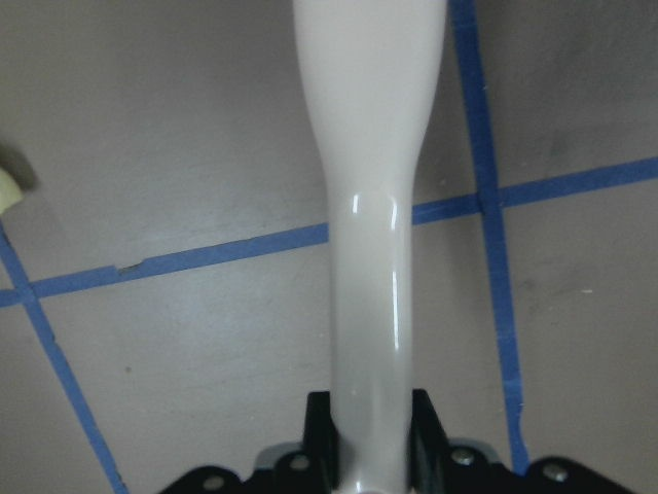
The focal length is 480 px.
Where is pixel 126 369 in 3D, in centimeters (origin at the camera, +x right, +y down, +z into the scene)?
(-11.4, 6.8, 26.8)

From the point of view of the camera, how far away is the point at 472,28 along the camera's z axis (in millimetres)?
198

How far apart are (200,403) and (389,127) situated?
21.4 cm

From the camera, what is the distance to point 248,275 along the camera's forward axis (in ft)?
0.80

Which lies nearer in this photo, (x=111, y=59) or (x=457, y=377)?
(x=111, y=59)

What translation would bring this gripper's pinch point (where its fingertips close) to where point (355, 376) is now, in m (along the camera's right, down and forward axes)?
(-0.006, -0.024, -0.035)

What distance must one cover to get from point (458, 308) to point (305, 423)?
5.14 inches

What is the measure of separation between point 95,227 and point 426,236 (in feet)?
0.54

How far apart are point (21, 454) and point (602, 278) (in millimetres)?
351

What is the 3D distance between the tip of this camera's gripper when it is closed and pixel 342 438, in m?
0.04

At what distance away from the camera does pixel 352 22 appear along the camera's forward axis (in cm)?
11.5

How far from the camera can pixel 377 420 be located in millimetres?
126

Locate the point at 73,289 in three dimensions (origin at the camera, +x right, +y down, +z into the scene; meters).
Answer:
(-0.136, 0.022, 0.252)

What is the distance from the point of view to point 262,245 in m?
0.24

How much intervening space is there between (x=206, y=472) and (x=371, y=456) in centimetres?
4.4

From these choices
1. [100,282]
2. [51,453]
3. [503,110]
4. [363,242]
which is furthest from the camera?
[51,453]

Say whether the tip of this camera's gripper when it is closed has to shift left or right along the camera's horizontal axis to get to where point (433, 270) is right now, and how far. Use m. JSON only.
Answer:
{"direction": "right", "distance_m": 0.039}

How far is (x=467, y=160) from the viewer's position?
0.22 meters

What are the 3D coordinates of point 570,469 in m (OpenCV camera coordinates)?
(0.052, 0.048, 0.104)

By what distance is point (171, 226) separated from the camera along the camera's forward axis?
9.32 inches

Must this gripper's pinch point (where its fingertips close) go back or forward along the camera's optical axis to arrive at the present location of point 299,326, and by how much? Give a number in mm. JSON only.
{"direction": "forward", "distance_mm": 91}

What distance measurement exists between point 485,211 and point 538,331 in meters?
0.07

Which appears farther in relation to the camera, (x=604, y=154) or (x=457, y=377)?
(x=457, y=377)

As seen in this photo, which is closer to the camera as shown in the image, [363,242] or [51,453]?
[363,242]

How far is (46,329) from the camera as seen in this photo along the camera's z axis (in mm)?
262

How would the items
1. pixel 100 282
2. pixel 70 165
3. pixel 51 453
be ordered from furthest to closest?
pixel 51 453 > pixel 100 282 > pixel 70 165

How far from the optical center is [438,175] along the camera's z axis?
0.22 meters
